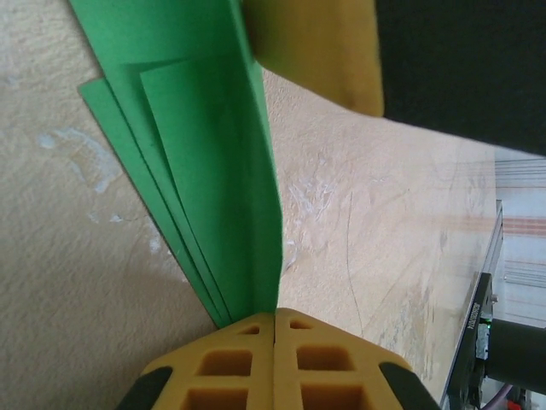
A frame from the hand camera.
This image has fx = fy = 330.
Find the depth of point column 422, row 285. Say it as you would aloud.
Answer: two hundred twenty-nine millimetres
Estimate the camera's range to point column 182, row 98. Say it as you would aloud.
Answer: seventy-four millimetres
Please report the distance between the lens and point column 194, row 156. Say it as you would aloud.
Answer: seventy-seven millimetres
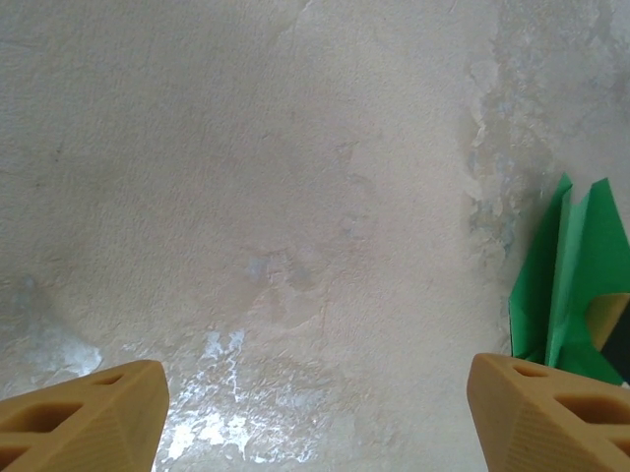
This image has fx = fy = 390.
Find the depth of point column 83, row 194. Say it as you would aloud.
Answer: one hundred sixteen millimetres
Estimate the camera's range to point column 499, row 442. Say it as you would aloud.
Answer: eighty-one millimetres
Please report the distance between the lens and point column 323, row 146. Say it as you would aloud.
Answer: one hundred fifty-eight millimetres
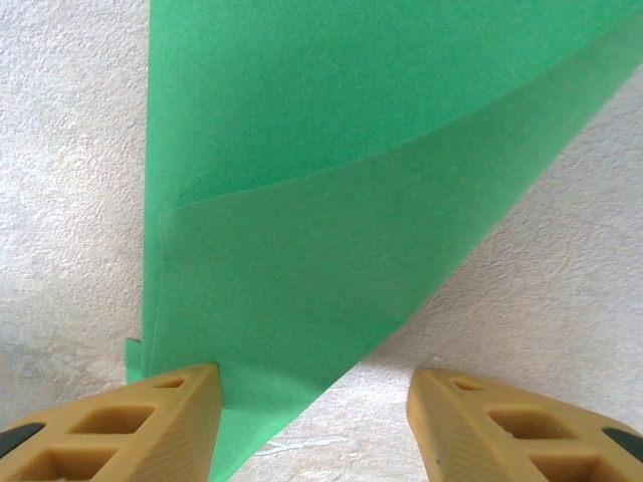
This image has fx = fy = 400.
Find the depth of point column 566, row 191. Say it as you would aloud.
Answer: sixty-nine millimetres
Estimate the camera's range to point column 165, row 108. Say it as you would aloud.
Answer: seventy-three millimetres
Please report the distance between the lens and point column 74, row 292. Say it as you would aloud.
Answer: ninety-five millimetres
